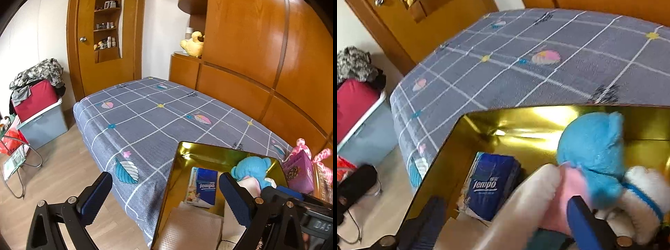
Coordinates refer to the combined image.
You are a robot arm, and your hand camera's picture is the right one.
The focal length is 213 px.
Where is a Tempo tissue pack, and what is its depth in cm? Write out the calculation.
Pixel: (491, 181)
Edges: (477, 219), (504, 155)
Span in the image = sqrt((504 - 477)^2 + (219 - 155)^2) = 69 px
Actual span: about 7.3 cm
Depth = focal length * actual span / span in the image = 213 * 7.3 / 69 = 22.5 cm
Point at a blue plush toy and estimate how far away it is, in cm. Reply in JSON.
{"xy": [592, 155], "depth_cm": 14.8}
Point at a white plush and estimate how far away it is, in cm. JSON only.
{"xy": [646, 196], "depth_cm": 12.6}
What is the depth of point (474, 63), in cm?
48.7
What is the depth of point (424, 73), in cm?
60.1
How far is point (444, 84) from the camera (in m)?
0.487
